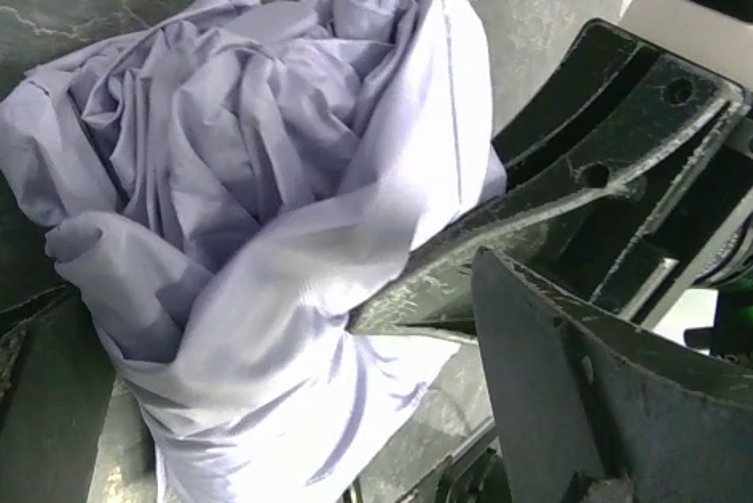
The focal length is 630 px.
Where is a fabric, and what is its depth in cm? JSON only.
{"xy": [232, 166], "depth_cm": 12.1}
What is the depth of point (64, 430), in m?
0.109
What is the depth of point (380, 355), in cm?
18.2
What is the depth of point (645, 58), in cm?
18.7
